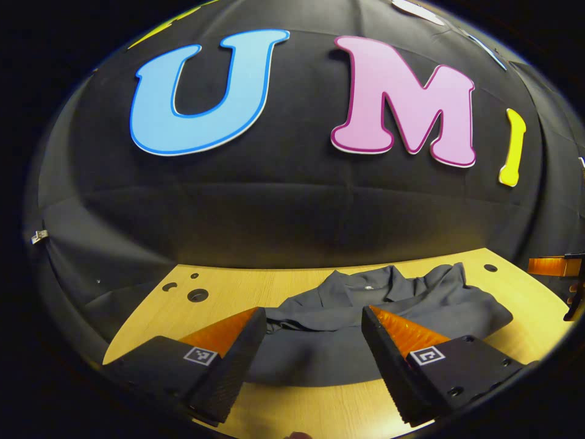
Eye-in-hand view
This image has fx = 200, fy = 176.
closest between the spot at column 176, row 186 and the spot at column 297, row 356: spot at column 297, row 356
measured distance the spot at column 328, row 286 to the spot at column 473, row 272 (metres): 0.464
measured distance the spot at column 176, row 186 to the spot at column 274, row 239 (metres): 0.245
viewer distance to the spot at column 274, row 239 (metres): 0.420
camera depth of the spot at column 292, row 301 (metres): 0.364
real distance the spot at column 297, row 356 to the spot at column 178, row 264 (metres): 0.449
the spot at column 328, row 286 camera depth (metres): 0.406
